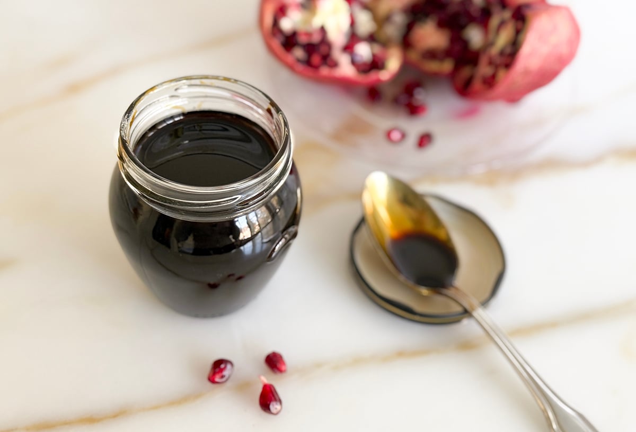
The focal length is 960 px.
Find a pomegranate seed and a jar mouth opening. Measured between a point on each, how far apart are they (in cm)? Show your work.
Pomegranate seed: pixel (270, 398), depth ≈ 34.9 cm
Jar mouth opening: pixel (196, 101), depth ≈ 34.9 cm
Difference in the image plane ≈ 11.1 cm
Depth difference = 34.9 - 34.9 = 0.0 cm
Total distance = √(difference in the image plane² + depth difference²) = √(11.1² + 0.0²) = 11.1 cm
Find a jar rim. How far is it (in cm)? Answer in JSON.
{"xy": [193, 191], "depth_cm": 30.7}
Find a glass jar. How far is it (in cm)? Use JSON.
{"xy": [199, 217], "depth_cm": 31.8}
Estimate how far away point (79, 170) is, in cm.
41.5
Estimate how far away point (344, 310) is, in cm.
38.3
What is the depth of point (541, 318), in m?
0.388
